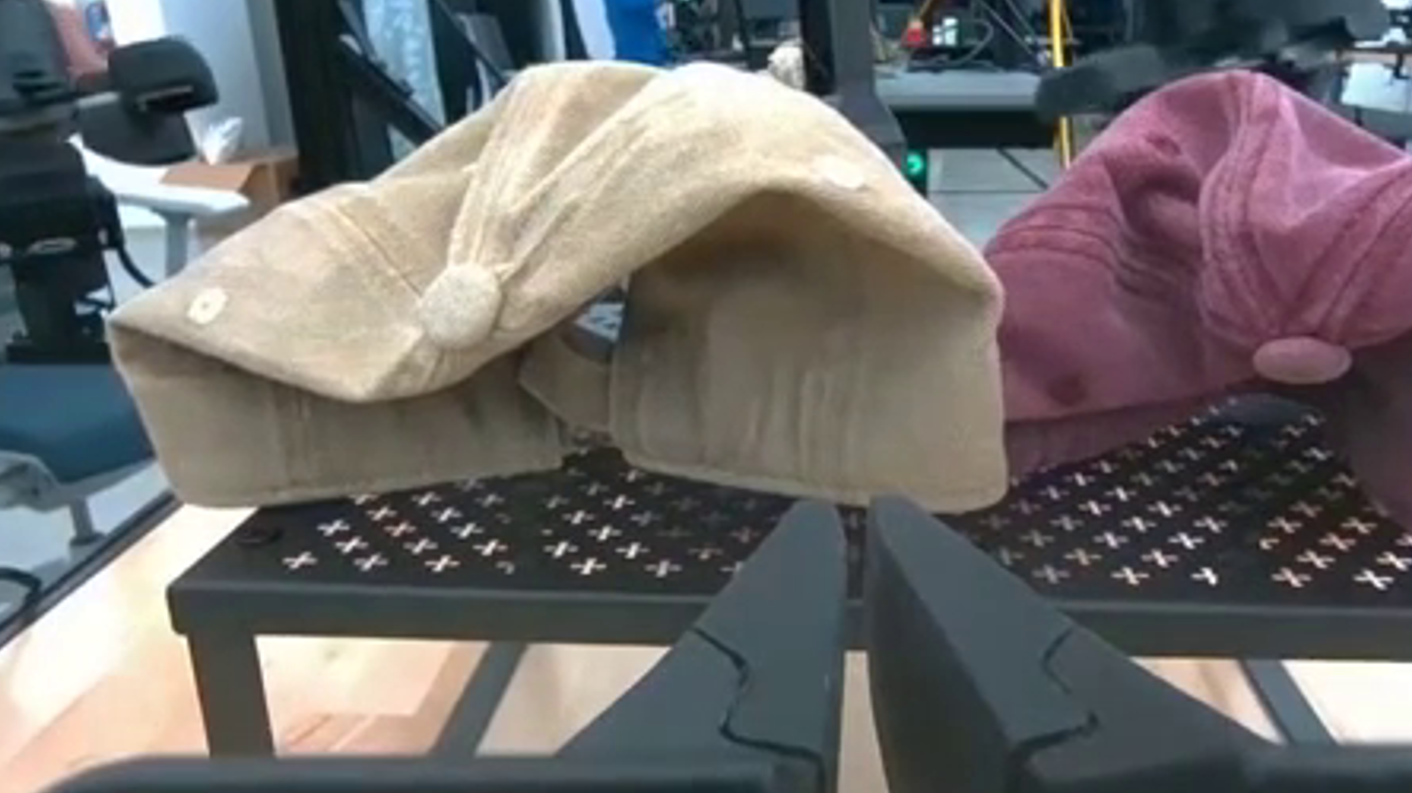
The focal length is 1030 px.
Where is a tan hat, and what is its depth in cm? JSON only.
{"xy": [363, 360], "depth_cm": 21.2}
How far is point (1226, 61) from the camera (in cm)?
47.7
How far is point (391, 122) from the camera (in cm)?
72.8
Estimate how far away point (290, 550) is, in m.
0.23
